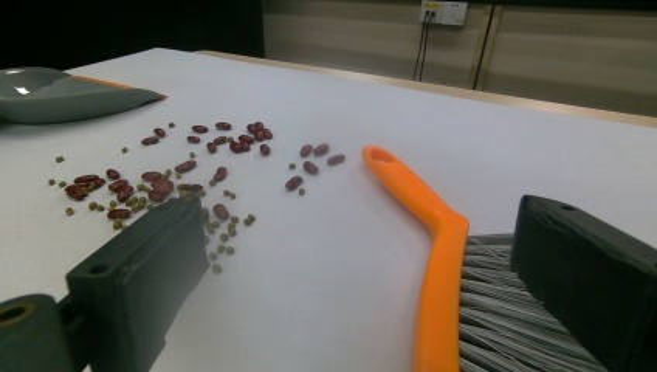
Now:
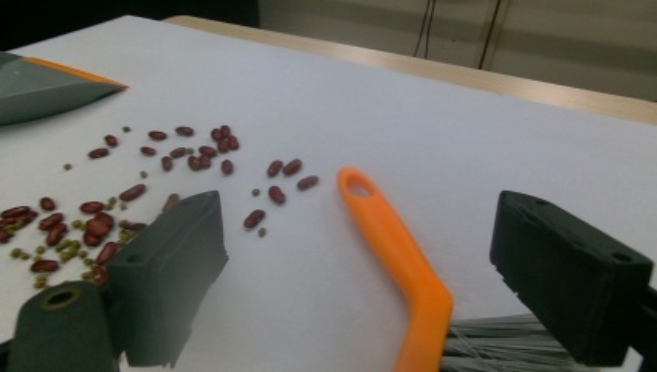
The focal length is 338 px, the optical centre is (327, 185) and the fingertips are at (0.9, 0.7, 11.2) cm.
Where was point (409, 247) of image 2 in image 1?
[428, 195]
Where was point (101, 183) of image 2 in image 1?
[156, 161]
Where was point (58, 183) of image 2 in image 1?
[118, 161]
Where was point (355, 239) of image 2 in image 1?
[381, 195]
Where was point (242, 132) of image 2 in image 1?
[273, 127]
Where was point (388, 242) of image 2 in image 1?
[410, 192]
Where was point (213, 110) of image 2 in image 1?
[245, 112]
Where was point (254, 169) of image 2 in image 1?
[289, 151]
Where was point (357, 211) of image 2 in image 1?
[382, 173]
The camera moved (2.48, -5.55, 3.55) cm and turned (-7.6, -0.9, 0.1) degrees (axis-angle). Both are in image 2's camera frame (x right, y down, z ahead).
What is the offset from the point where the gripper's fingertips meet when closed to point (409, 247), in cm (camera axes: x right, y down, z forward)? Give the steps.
Match in image 1: (428, 195)
Lens distortion: small
With the camera's turn undone = (428, 195) rotated by (7.6, 0.9, -0.1) degrees = (434, 150)
Disparity in y = 150 - 247 = -97 px
Pixels from centre = 150 - 185 = -35 px
Depth = (focal length × move down - pixels from centre × move ahead) / disparity = (338 × (-5.55) - (-35) × 3.55) / (-97) = (-1875.9 - (-124.25)) / (-97) = -1751.65 / (-97) = 18.1 cm
Right of the camera = (x - centre x) × depth / focal length = (409 - 327) × 18.1 / 338 = 4.4 cm
Down from the camera = (y - centre y) × depth / focal length = (247 - 185) × 18.1 / 338 = 3.3 cm
From the fingertips = (right, down, depth) - fingertips = (4.4, 3.3, 18.1) - (0.9, 0.7, 11.2) = (3.5, 2.6, 6.9) cm
Is that point where the fingertips would close? no
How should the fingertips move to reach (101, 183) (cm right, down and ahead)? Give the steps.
Match in image 1: (156, 161)
Lens distortion: small
With the camera's turn undone = (156, 161) rotated by (7.6, 0.9, -0.1) degrees = (159, 116)
Disparity in y = 116 - 183 = -67 px
Pixels from centre = 116 - 185 = -69 px
Depth = (focal length × move down - pixels from centre × move ahead) / disparity = (338 × (-5.55) - (-69) × 3.55) / (-67) = (-1875.9 - (-244.95)) / (-67) = -1630.95 / (-67) = 24.3 cm
Right of the camera ≈ -16.5 cm
Down from the camera ≈ -0.1 cm
From the fingertips = (right, down, depth) - fingertips = (-16.5, -0.1, 24.3) - (0.9, 0.7, 11.2) = (-17.4, -0.8, 13.1) cm
Is that point where the fingertips would close? no
